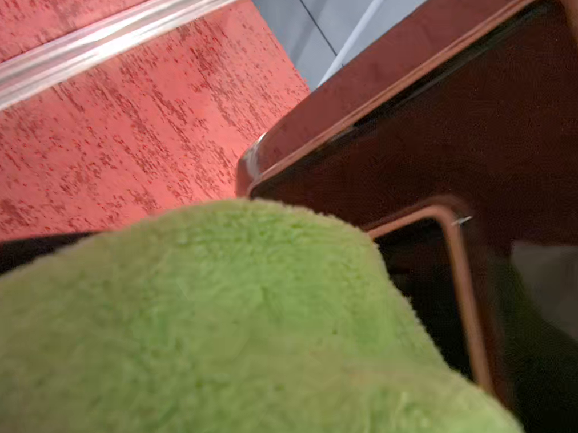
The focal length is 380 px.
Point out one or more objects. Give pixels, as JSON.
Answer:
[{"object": "cloth", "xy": [197, 372]}]

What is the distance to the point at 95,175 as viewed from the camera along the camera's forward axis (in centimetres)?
63.6

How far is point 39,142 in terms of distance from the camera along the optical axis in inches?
24.58

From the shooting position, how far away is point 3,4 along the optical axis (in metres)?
0.51

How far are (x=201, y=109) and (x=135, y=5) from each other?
16.7 cm

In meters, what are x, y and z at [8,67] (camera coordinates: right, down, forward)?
(-0.372, -0.189, 0.598)

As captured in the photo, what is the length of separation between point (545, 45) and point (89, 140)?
0.66 metres

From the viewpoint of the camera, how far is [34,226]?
1.995ft

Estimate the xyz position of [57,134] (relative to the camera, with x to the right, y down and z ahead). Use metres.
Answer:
(-0.330, -0.112, 0.631)

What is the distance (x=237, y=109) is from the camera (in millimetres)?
703

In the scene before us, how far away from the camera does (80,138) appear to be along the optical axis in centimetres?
63.8

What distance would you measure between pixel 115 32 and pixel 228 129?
8.17 inches

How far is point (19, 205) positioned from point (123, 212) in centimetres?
12.5

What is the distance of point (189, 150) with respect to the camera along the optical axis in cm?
67.3

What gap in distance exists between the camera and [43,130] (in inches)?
24.71
